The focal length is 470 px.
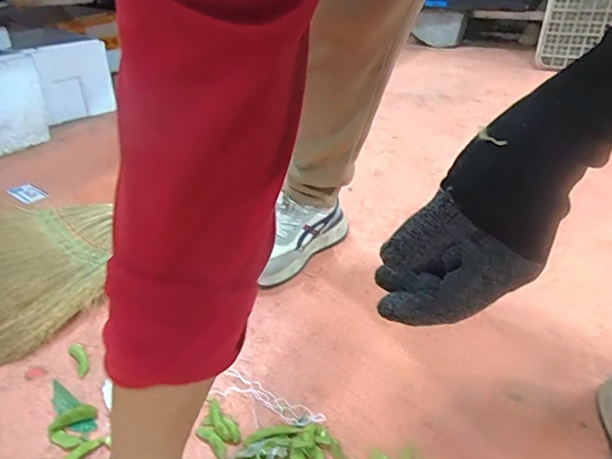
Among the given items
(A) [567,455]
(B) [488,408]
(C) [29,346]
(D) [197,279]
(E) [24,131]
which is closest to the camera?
(D) [197,279]

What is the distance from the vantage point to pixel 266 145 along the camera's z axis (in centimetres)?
22.3

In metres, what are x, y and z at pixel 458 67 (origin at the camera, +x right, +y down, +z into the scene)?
(0.649, -0.694, 2.031)

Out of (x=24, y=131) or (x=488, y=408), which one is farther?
(x=24, y=131)

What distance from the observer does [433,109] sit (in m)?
1.571

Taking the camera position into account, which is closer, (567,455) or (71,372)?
(567,455)

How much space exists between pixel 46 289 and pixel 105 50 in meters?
1.289

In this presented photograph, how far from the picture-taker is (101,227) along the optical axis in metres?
0.883

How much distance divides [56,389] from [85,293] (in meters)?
0.196

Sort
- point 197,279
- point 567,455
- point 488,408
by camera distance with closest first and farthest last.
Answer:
1. point 197,279
2. point 567,455
3. point 488,408

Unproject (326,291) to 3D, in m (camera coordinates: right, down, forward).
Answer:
(0.032, 0.097, 0.741)

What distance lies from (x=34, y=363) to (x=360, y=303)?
18.52 inches

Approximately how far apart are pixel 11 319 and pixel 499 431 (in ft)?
2.221

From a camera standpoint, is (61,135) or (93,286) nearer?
(93,286)

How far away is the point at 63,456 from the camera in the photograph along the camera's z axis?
50.0 cm

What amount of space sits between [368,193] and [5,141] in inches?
43.31

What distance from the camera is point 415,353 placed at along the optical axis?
24.71 inches

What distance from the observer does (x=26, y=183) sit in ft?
3.774

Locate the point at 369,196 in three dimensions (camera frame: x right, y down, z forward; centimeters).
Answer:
(13.8, -7.2, 102.7)

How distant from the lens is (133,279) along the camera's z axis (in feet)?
0.756

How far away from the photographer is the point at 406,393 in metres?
0.570

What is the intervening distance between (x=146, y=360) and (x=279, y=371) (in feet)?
1.207

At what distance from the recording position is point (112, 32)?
2.005 meters
